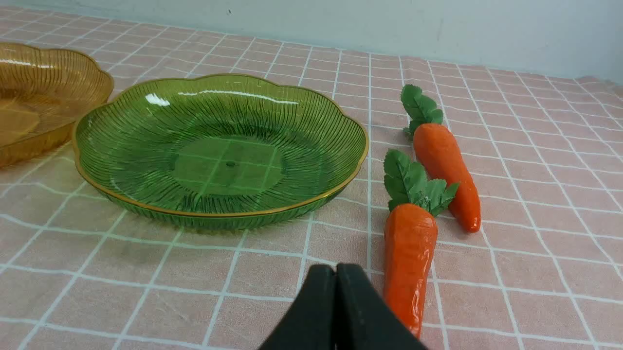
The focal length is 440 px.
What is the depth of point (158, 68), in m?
0.587
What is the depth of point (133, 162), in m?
0.400
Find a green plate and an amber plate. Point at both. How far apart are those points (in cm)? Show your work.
Green plate: pixel (221, 151), depth ≈ 43.8 cm
Amber plate: pixel (57, 84), depth ≈ 49.1 cm
Difference in the image plane ≈ 20.9 cm
Depth difference = 49.1 - 43.8 = 5.3 cm
Total distance = √(difference in the image plane² + depth difference²) = √(20.9² + 5.3²) = 21.6 cm
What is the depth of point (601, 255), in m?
0.373
